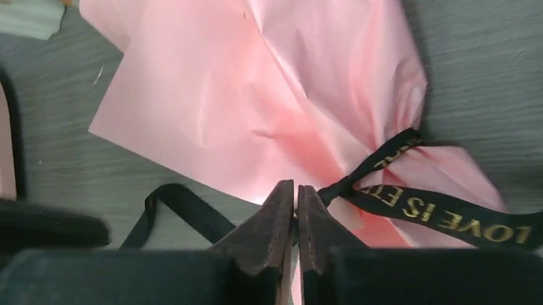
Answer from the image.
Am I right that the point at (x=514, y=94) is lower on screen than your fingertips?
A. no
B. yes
A. no
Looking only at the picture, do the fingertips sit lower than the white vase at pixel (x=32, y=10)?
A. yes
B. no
A. yes
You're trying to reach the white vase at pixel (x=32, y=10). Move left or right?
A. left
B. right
A. left
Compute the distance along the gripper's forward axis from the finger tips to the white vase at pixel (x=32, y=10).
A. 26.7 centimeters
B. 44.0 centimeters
A. 26.7 centimeters
